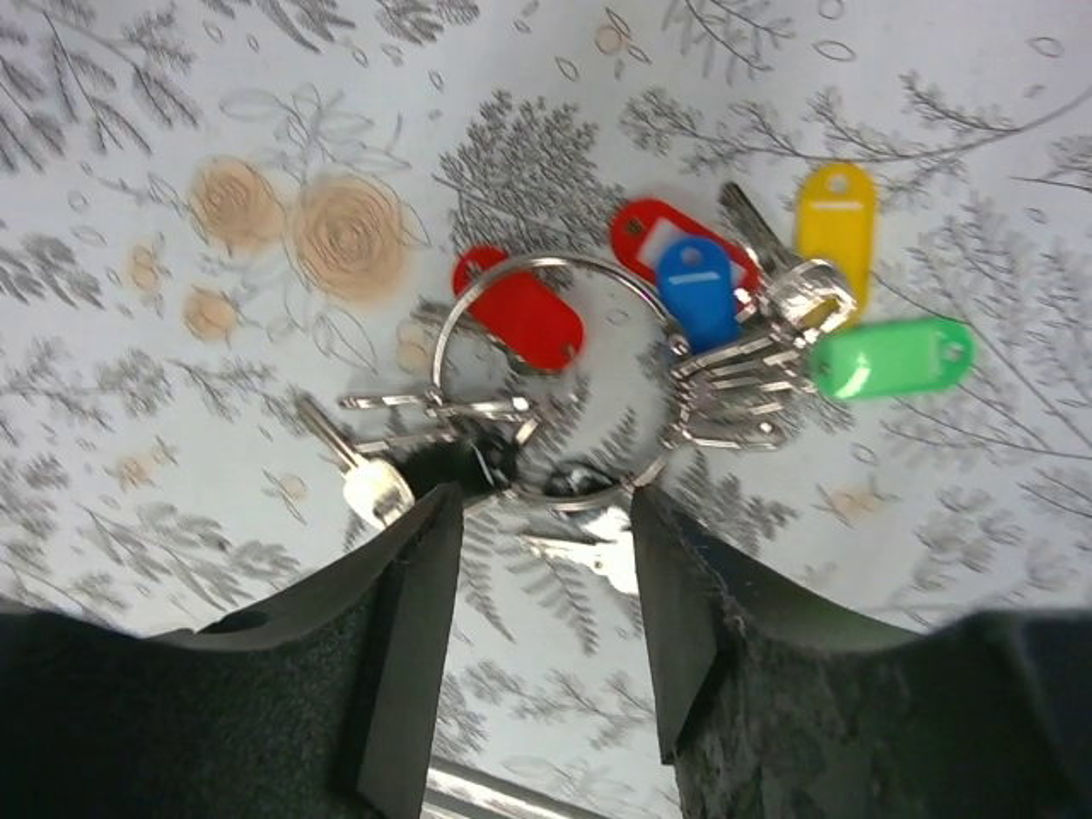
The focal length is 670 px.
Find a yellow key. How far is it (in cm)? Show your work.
Position in the image: (836, 209)
Opposite edges: (797, 241), (872, 245)
Apparent size = √((872 - 797)² + (245 - 241)²) = 75 px
Physical size ≈ 2.1 cm
Distance = focal length · physical size / apparent size = 670 · 2.1 / 75 = 18.8 cm
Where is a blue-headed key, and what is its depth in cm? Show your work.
Position in the image: (695, 285)
Opposite edges: (678, 243), (727, 342)
Apparent size = √((727 - 678)² + (342 - 243)²) = 110 px
Physical size ≈ 3.3 cm
Distance = focal length · physical size / apparent size = 670 · 3.3 / 110 = 20.1 cm
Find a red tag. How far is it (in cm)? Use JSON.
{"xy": [521, 311], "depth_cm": 21.0}
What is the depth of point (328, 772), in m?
0.07
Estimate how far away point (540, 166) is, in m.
0.20
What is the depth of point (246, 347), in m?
0.23
